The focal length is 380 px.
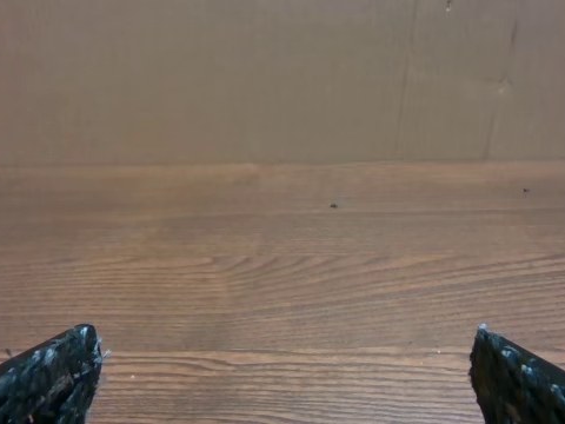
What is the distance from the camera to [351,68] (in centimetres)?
54.9

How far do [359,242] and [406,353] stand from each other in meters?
0.15

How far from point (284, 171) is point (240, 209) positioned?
0.416ft

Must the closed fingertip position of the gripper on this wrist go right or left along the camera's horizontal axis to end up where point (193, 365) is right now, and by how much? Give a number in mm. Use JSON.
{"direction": "left", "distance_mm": 68}

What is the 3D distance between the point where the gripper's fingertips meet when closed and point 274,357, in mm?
212

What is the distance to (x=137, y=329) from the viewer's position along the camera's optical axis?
1.058ft

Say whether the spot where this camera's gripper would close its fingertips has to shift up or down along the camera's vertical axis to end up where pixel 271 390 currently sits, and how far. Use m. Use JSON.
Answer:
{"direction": "down", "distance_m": 0.091}

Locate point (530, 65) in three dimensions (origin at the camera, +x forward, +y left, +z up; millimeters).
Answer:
(536, -356, 211)

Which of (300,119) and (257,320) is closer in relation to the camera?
(257,320)

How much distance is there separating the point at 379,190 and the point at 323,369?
0.30 m

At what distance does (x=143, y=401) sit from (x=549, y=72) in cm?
64.8

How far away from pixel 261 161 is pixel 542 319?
1.421 ft

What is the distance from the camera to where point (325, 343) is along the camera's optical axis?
0.988ft

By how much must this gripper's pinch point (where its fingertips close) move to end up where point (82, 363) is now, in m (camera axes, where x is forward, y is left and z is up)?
(-0.007, 0.047, -0.001)

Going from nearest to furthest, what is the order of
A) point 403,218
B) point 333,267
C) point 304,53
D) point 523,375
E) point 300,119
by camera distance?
point 523,375
point 333,267
point 403,218
point 304,53
point 300,119

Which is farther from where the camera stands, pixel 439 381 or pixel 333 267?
pixel 333 267

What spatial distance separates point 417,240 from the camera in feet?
1.37

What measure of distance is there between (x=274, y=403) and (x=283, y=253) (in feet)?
0.56

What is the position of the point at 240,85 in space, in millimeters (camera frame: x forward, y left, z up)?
(565, 61, 187)

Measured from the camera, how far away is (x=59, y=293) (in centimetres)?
36.6

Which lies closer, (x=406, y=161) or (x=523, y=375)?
(x=523, y=375)

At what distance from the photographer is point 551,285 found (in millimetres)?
347

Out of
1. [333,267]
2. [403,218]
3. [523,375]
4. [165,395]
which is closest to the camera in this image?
[523,375]

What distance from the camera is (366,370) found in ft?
0.91

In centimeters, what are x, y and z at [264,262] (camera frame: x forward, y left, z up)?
(39.5, 1.9, -5.1)

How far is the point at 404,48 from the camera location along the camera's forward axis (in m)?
0.53

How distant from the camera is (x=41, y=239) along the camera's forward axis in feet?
1.47
